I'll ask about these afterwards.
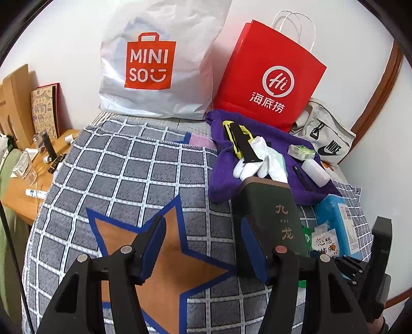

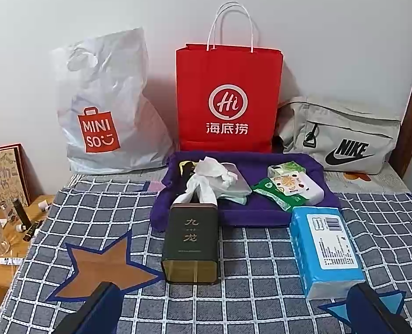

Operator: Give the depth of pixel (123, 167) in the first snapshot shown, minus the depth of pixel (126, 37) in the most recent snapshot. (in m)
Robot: -0.229 m
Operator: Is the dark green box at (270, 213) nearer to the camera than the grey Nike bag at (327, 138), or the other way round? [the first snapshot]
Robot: the dark green box
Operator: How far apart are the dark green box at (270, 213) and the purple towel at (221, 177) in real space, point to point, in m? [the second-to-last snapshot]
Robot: 0.082 m
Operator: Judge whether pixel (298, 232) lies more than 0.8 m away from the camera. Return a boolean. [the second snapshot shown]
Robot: false
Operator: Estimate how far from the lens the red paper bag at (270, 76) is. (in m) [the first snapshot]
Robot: 0.281 m
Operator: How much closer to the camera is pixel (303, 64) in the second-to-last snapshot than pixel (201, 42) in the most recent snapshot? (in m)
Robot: 0.383 m
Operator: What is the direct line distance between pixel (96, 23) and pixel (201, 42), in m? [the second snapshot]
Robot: 0.277 m
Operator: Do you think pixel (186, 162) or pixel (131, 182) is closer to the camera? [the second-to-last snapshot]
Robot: pixel (131, 182)
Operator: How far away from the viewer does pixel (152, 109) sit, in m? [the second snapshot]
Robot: 0.579 m
